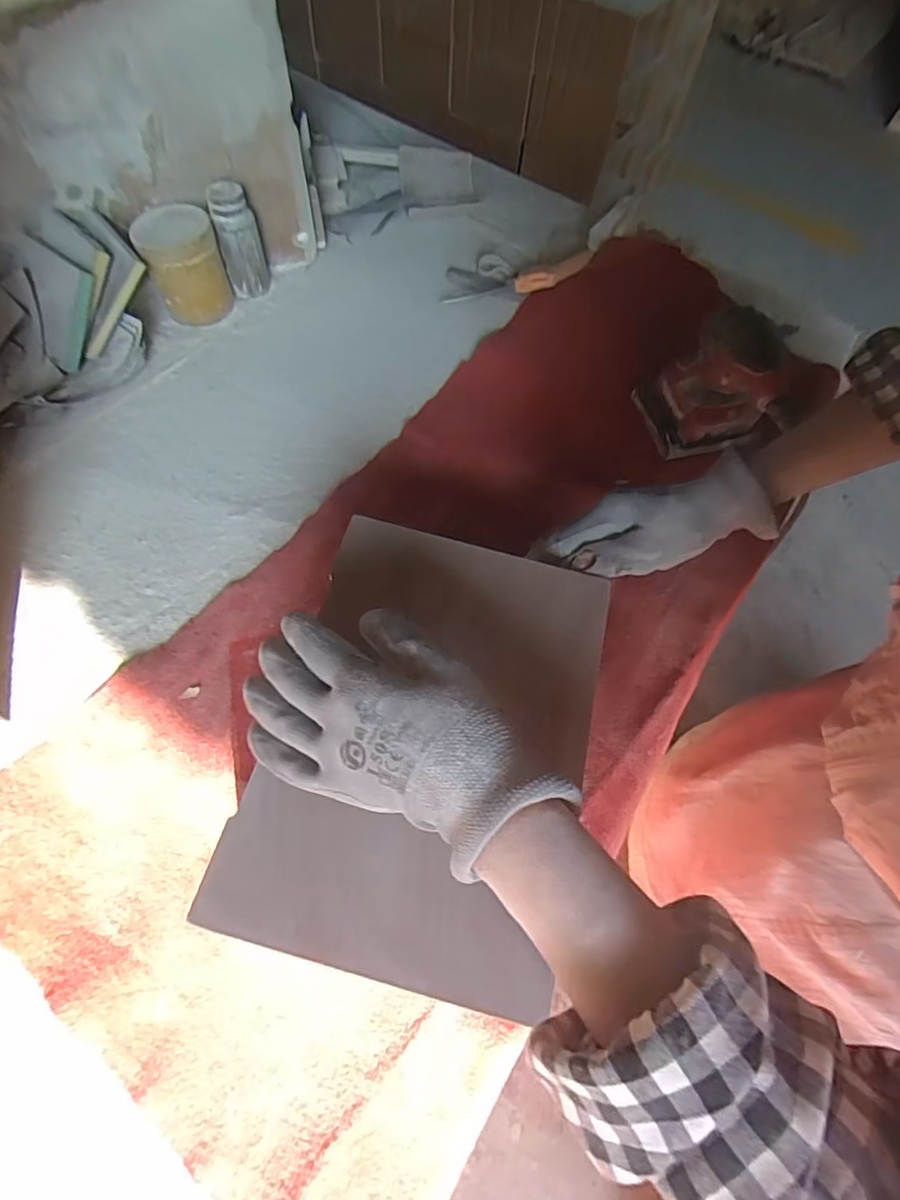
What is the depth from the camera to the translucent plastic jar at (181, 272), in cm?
61.5
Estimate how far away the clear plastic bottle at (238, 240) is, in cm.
63.0
